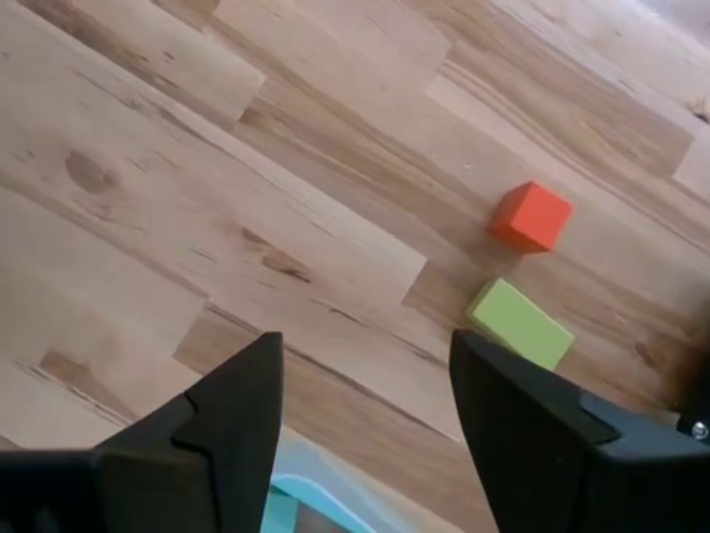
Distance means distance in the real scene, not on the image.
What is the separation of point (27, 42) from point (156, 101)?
8.5cm

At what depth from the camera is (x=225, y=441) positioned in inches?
2.49

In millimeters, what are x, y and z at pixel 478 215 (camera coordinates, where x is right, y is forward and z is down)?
(78, 309, -32)

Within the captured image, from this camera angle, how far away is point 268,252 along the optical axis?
0.290 meters

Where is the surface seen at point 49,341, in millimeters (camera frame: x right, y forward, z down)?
(-179, 270, 44)

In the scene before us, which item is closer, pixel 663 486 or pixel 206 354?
pixel 663 486

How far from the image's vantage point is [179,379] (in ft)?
0.915

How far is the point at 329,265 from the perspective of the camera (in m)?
0.294

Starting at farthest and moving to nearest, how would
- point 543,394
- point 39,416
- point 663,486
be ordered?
point 39,416, point 543,394, point 663,486

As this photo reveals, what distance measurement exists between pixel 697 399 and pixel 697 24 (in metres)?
0.247

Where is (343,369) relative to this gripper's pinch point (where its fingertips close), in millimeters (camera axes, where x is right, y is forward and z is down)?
(-11, 183, 44)

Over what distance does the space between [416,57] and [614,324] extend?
0.701ft

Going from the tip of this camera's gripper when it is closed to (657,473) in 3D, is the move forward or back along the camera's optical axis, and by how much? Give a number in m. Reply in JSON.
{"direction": "back", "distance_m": 0.060}

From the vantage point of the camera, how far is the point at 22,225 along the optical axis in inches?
10.67

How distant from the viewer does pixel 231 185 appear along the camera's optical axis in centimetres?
28.8

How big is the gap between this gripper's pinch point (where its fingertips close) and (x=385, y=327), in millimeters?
189

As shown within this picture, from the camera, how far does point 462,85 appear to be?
0.311 meters

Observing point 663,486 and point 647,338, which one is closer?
point 663,486

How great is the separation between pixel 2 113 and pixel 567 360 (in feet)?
1.243

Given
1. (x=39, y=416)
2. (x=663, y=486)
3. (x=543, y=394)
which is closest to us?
(x=663, y=486)

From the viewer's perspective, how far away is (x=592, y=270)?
31.7cm

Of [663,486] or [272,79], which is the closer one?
[663,486]

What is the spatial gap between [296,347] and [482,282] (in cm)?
12.3

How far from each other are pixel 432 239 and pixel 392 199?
0.035 meters

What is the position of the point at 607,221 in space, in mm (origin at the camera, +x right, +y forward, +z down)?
(163, 320, -29)

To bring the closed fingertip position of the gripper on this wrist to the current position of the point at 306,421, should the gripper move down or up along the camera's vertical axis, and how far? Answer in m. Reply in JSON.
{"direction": "down", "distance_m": 0.074}

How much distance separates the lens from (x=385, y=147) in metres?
0.302
